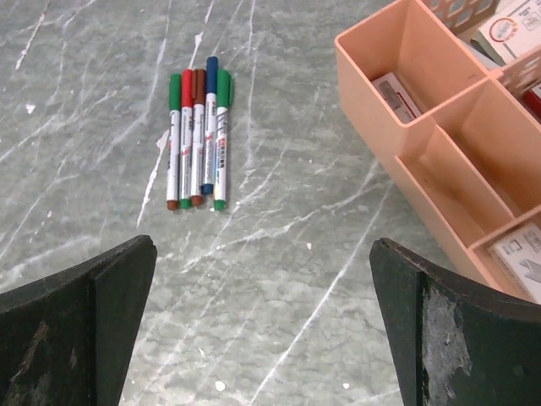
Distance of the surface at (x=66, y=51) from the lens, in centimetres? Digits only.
42.9

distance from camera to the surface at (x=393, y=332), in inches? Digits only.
4.7

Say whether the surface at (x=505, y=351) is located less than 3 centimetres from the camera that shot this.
no

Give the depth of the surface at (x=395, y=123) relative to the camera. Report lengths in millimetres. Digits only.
230

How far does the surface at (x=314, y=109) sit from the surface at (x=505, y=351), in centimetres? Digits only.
30.0

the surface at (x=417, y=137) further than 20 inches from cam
no

